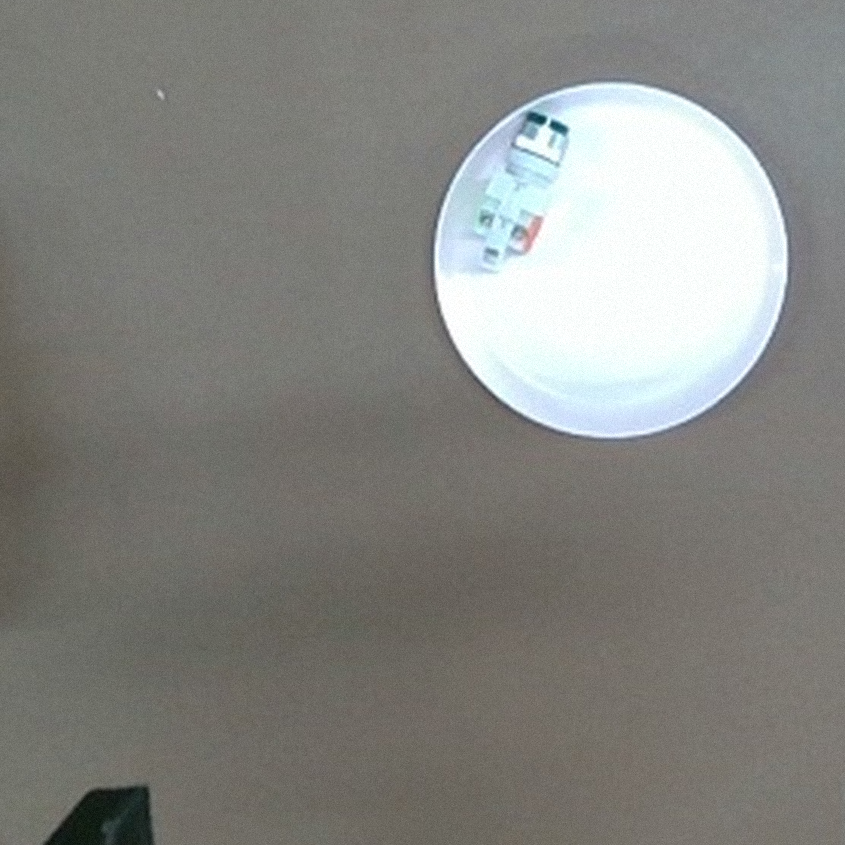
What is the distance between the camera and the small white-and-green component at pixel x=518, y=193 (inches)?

23.4in

